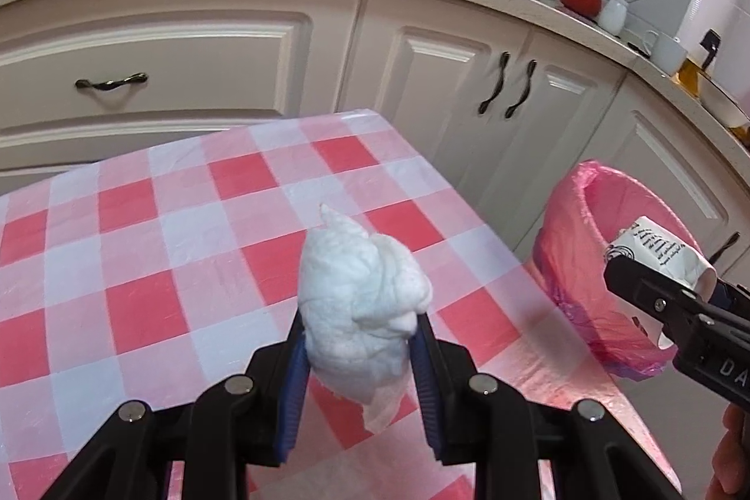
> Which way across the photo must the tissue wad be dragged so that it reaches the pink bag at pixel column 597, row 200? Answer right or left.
right
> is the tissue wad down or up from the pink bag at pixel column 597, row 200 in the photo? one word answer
down
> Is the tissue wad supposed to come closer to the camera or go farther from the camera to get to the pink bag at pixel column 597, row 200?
farther
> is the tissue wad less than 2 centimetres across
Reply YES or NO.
NO
